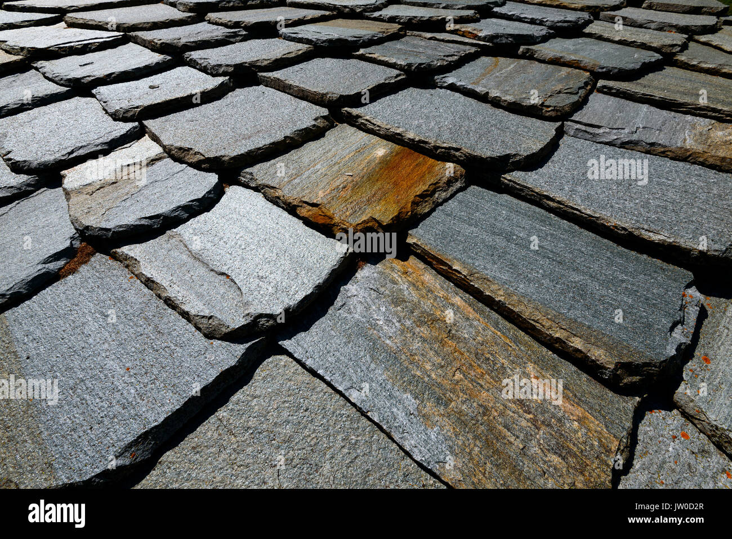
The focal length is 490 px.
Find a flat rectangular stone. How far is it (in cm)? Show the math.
Location: (459, 383)
Opposite edges: (321, 307), (611, 466)
Size in pixels = sqrt((611 - 321)^2 + (466 - 307)^2) = 331 px
Physical size: about 35.0 cm
Depth = focal length * physical size / size in pixels = 490 * 35.0 / 331 = 51.8 cm
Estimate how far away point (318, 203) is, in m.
0.653
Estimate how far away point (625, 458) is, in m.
0.470
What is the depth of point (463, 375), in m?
0.521
